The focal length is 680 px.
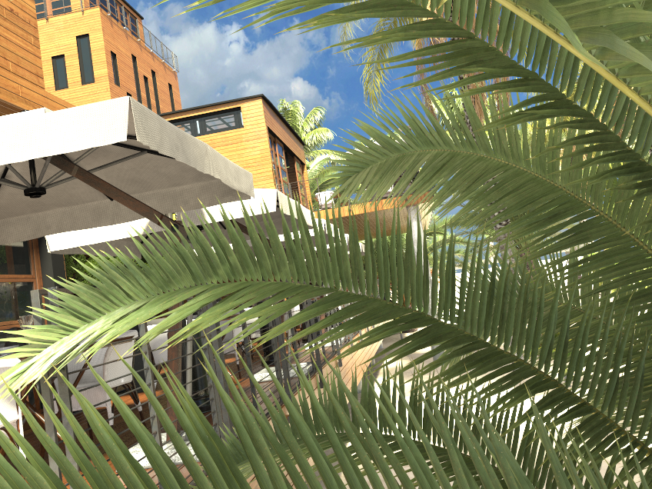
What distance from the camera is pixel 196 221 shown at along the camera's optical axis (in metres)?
6.57

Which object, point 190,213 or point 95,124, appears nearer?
point 95,124

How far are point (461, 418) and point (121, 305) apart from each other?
4.15 feet

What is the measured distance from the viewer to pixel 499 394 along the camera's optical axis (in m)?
2.18

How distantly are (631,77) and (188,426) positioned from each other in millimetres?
698

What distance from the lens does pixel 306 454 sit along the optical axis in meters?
2.25

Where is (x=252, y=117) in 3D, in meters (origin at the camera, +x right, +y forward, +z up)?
(-2.26, 20.78, 3.91)

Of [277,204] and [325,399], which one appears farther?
[277,204]

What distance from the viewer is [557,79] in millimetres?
1402

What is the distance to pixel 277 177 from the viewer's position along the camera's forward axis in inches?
870

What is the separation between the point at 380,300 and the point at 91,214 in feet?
14.5

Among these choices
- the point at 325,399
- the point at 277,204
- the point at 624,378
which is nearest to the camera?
the point at 624,378

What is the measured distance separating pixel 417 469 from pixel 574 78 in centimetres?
87

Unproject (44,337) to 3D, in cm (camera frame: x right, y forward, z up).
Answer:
(-89, 218, -29)

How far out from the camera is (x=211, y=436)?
39.0 inches

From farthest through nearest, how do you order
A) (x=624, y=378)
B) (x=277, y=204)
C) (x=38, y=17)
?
(x=38, y=17) > (x=277, y=204) > (x=624, y=378)

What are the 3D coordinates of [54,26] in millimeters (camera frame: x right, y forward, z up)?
(-12310, 30531, 9897)

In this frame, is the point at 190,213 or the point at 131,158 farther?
the point at 190,213

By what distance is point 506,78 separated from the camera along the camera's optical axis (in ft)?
53.4

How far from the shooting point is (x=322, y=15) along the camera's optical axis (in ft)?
4.32

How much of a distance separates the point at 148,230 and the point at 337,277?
510 centimetres

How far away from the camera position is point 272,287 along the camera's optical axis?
1.84m

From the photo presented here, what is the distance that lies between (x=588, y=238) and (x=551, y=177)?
28 centimetres
